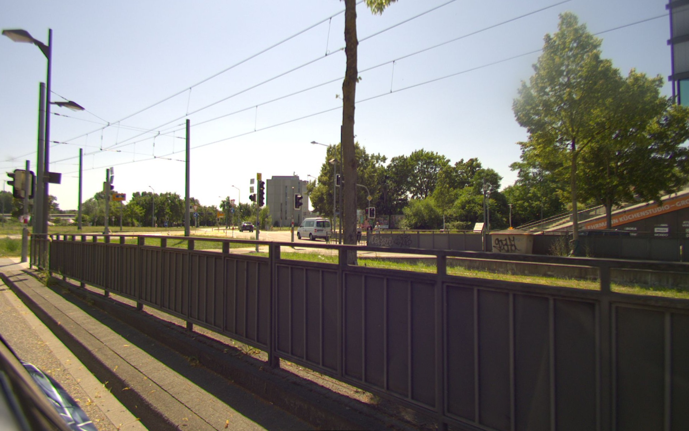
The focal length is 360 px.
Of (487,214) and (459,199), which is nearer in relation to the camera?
(459,199)

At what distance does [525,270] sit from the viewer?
33.3 ft

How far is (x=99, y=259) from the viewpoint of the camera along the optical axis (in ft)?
19.3

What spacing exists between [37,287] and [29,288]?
0.17 meters

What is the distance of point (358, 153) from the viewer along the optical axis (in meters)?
41.8

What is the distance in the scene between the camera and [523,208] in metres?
69.3

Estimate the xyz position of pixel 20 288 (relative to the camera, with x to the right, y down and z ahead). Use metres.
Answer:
(-6.16, 1.39, 6.92)

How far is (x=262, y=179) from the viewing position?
19.2 meters

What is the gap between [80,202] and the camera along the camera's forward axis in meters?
37.4

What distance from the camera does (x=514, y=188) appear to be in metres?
64.2

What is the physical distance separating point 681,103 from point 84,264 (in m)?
14.9

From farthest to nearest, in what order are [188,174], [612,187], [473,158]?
1. [473,158]
2. [188,174]
3. [612,187]

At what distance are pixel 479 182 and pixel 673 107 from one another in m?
57.5

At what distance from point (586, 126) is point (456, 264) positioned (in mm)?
5807

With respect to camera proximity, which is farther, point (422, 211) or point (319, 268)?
point (422, 211)

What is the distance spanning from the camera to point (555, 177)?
67.3 meters

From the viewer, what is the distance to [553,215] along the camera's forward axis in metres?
56.9

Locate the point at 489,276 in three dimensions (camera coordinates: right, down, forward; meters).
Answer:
(4.09, 1.64, 9.73)

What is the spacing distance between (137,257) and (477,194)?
201ft

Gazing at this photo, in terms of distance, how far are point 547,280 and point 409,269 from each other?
12.5ft

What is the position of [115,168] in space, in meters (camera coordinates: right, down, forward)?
(-8.95, -1.76, 14.32)

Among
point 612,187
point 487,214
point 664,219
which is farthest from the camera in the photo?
point 487,214

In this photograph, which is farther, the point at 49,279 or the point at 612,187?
the point at 612,187
